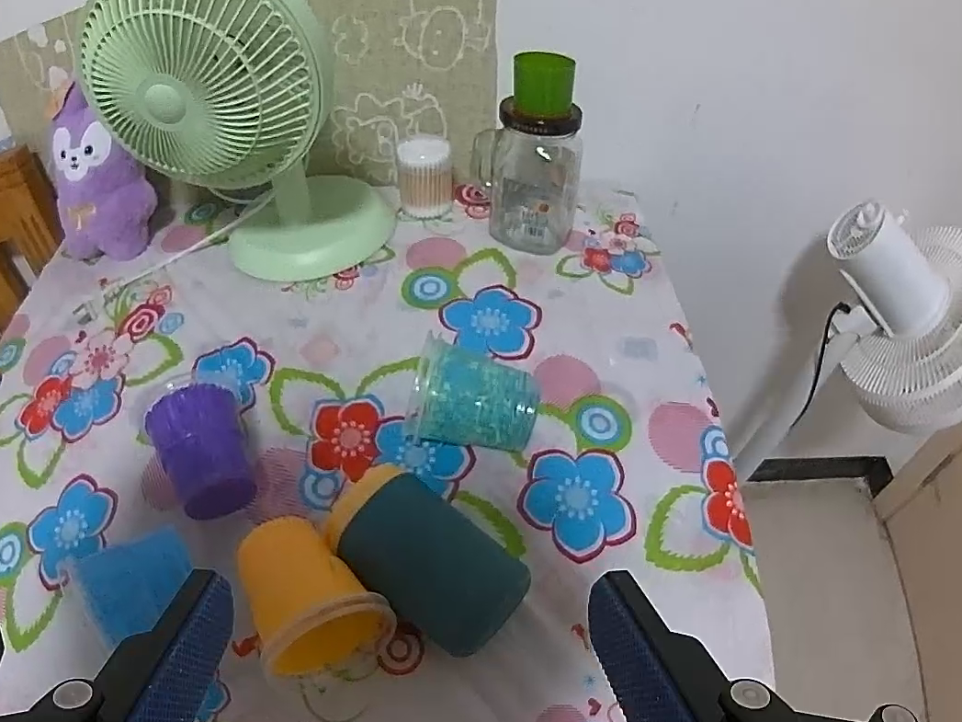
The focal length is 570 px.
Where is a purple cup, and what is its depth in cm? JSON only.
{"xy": [205, 451], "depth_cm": 34.6}
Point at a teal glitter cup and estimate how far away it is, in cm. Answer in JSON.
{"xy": [476, 400], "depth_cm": 35.3}
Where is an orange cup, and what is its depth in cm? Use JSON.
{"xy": [304, 593], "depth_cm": 27.6}
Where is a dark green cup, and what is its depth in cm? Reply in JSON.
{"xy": [428, 561], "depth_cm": 29.5}
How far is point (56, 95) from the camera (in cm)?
47.0
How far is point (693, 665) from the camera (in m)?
0.080
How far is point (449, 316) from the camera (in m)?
0.474
